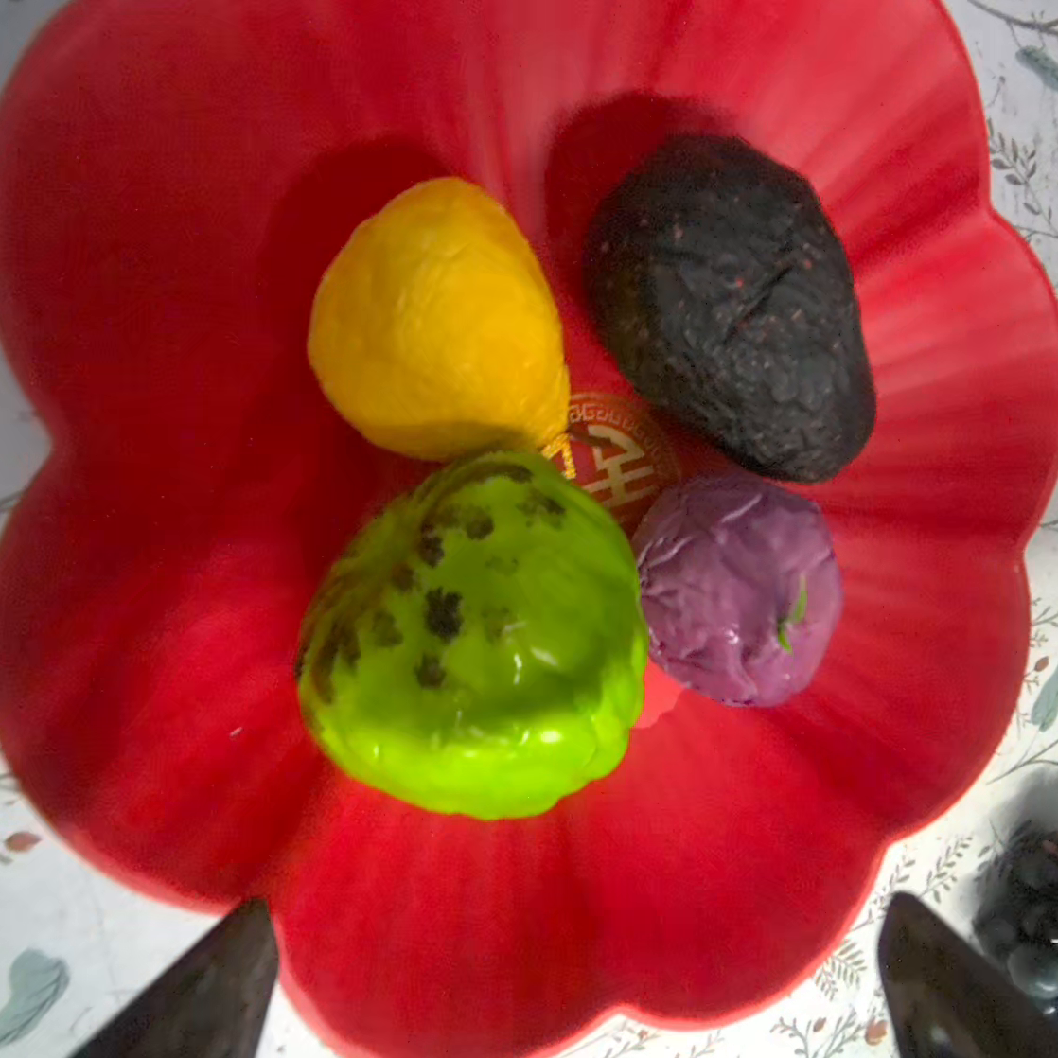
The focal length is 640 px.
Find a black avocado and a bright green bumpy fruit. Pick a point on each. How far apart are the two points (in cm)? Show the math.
Black avocado: pixel (721, 293), depth ≈ 13.8 cm
Bright green bumpy fruit: pixel (475, 641), depth ≈ 10.9 cm
Difference across the image ≈ 8.3 cm
Depth difference = 13.8 - 10.9 = 2.9 cm
Straight-line distance = sqrt(difference across the image^2 + depth difference^2) = sqrt(8.3^2 + 2.9^2) = 8.8 cm
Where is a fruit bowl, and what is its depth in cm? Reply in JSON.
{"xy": [204, 135], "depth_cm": 11.2}
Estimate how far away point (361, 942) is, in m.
0.14
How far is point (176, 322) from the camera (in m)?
0.12
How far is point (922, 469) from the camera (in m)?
0.20
